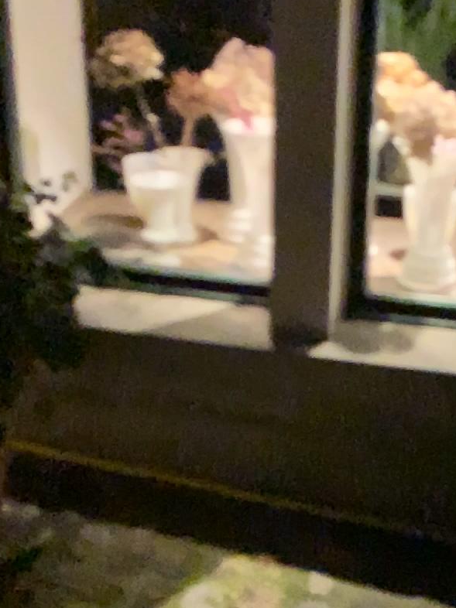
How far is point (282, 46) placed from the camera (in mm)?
2184

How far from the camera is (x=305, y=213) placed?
2281mm

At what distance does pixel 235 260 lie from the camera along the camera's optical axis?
295cm

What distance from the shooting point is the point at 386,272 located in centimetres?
240

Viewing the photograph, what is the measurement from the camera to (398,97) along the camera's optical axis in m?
2.34

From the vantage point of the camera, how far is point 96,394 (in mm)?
2495

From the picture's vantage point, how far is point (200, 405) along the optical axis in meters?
2.42

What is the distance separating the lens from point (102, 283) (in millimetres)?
2239

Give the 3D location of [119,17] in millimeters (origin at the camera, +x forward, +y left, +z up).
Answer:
(3032, 255, 682)

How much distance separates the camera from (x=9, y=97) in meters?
2.52
